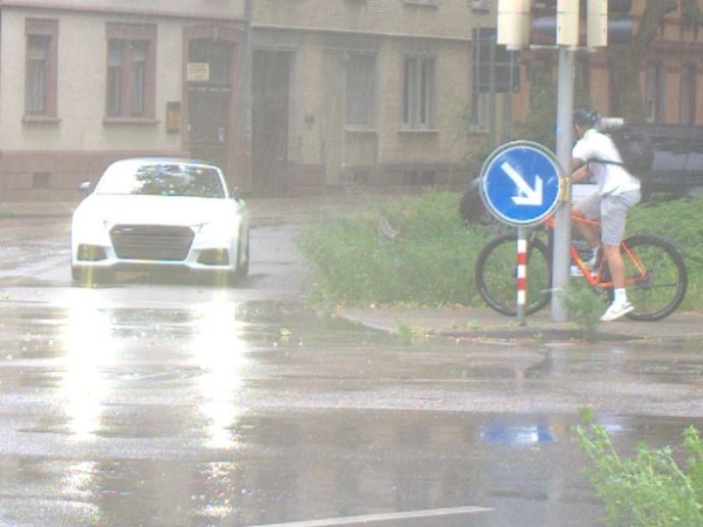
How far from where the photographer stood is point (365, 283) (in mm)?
32930

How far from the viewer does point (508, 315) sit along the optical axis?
27.8 metres

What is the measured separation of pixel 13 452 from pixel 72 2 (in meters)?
63.9

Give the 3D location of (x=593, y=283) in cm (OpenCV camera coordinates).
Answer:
(205, 16, 2999)

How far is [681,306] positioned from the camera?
32.1 metres

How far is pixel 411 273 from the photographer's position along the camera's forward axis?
32731 millimetres

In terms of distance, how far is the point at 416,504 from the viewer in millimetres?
27733

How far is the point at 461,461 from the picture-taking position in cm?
2776

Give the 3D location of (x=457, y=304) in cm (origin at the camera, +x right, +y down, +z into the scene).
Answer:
(97, 37, 3236)

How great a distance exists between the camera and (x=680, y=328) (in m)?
27.7

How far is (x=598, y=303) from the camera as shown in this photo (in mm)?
27261

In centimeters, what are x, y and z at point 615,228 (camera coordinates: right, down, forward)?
(231, -31, 3084)

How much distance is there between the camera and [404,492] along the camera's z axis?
27.7 metres
